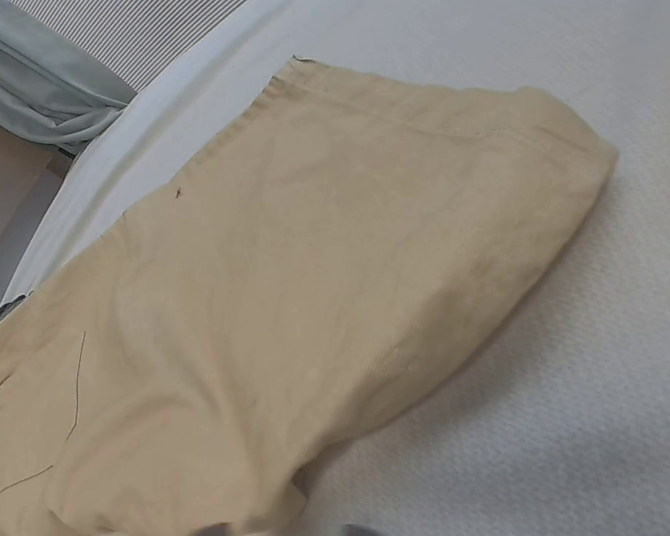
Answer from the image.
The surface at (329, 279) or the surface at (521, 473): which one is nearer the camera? The surface at (521, 473), I think.
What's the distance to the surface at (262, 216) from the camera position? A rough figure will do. Maybe 6 inches.
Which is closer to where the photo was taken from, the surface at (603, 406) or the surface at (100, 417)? That would be the surface at (603, 406).
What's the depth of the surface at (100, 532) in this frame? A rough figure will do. 5 inches or so.
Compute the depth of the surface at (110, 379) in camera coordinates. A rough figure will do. Roughly 6 inches.
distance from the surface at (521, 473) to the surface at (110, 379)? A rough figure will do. About 7 inches apart.
